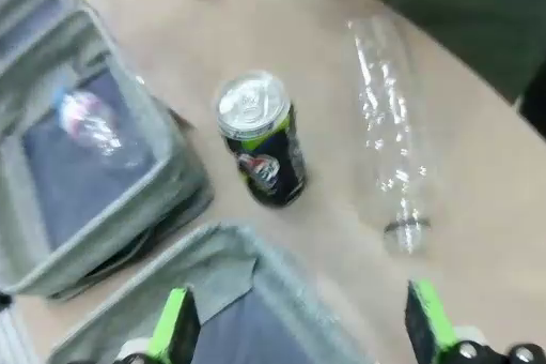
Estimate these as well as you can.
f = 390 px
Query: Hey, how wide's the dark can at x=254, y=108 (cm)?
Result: 5.3 centimetres
